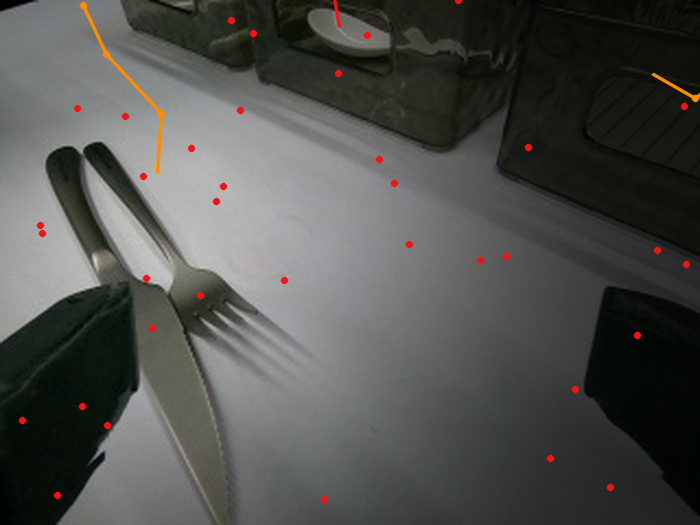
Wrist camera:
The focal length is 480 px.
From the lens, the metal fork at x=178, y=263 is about 20.1 centimeters away.
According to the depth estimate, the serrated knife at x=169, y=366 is 16.5 centimeters from the camera.
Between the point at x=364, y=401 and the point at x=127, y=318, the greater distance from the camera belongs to the point at x=364, y=401.
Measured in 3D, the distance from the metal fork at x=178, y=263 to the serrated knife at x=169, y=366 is 5.2 centimeters.
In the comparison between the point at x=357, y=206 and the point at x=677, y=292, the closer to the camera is the point at x=677, y=292.
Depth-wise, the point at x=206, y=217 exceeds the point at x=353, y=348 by 5.1 centimeters.
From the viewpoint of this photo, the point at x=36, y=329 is 6.5 centimeters away.
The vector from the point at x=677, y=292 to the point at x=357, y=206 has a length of 12.7 centimeters.
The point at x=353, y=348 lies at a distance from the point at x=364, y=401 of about 2.0 centimeters.
